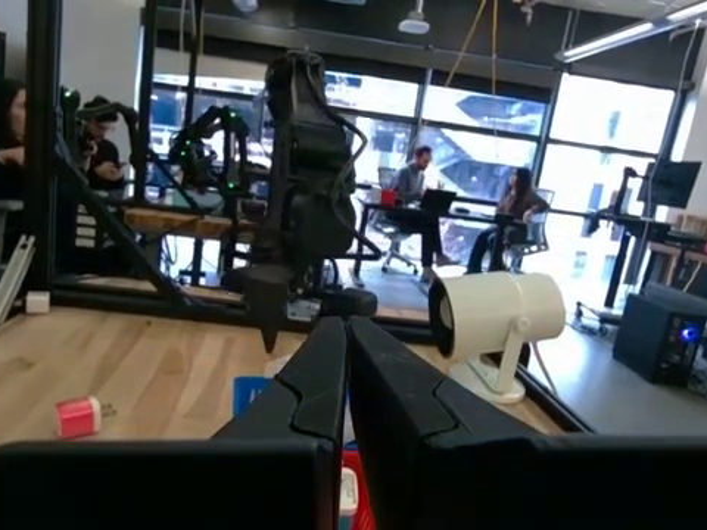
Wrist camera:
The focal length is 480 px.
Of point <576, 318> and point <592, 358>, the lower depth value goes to point <592, 358>.
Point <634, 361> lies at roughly 10.6 feet from the camera.
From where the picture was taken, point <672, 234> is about 11.5 feet away.
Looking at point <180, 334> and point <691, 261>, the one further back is point <691, 261>.
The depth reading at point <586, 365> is 10.5 feet.
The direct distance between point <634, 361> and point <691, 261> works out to 2.8 feet.
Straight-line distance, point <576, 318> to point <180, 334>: 12.4 feet.
